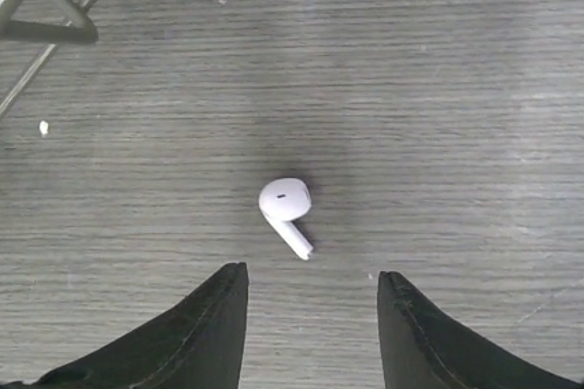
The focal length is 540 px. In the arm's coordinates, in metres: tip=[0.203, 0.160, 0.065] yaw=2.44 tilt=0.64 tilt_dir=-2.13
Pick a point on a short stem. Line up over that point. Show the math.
Short stem: pixel (285, 210)
Where the gripper would land: (327, 235)
Error right in the picture ≈ -0.013 m
Error up in the picture ≈ 0.012 m
Picture right, in the arm's axes = (cos(yaw), sin(yaw)) = (cos(2.44), sin(2.44)) = (-0.764, 0.645)
Picture up, in the arm's axes = (-sin(yaw), cos(yaw)) = (-0.645, -0.764)
Move = error right · picture right + error up · picture up = -0.013 · (-0.764, 0.645) + 0.012 · (-0.645, -0.764) = (0.002, -0.018) m
Target = tip + move = (0.203, 0.160) + (0.002, -0.018) = (0.205, 0.142) m
Length of the move = √(0.002² + (-0.018)²) = 0.018 m
Lined up before the move (within 0.02 m)? 0.018 < 0.02, so yes
